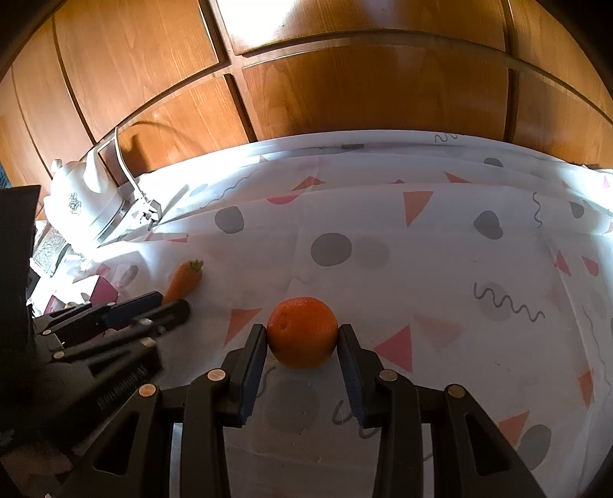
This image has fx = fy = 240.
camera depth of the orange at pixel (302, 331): 0.107 metres
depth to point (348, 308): 0.143 metres
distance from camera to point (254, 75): 0.230 metres
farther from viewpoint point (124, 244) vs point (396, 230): Point (124, 244)
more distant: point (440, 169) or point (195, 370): Point (440, 169)
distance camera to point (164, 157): 0.346 metres
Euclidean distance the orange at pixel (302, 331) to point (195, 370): 0.083 metres
